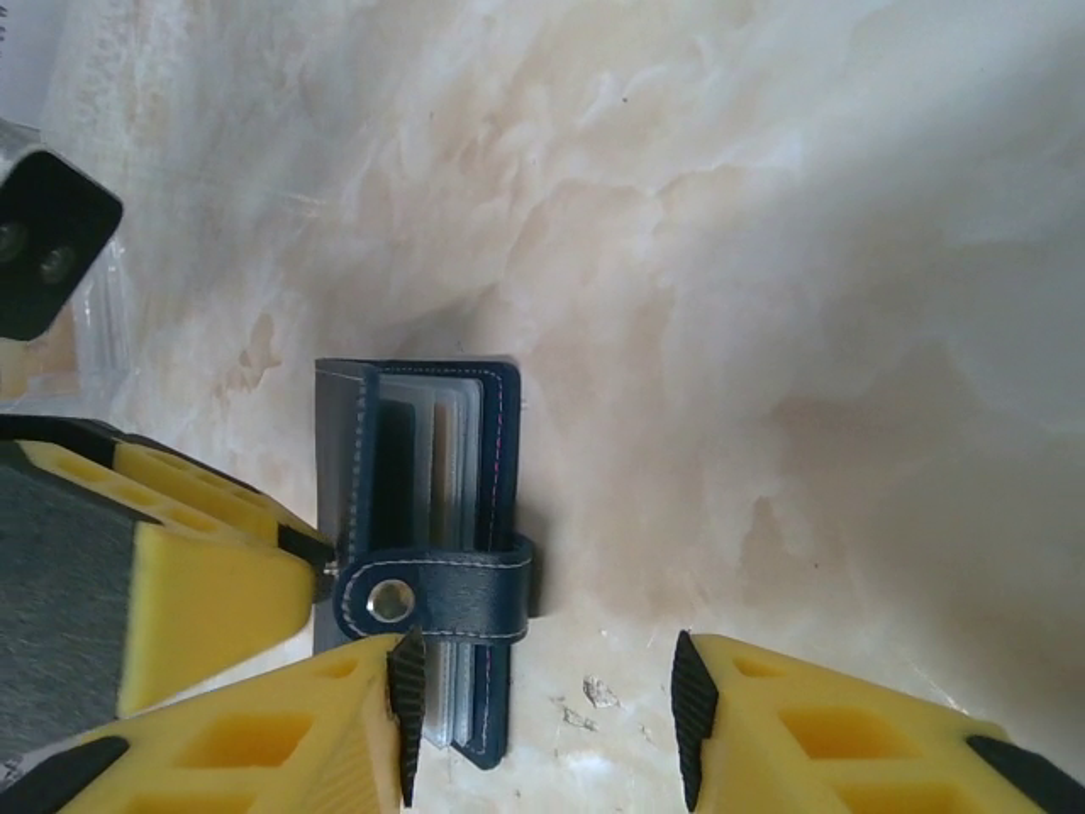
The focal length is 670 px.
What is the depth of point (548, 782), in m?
0.16
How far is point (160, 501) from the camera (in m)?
0.14
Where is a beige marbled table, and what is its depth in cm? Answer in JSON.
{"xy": [763, 340], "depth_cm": 11.8}
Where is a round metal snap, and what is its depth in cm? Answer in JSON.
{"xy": [394, 597], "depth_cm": 14.8}
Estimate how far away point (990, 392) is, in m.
0.09
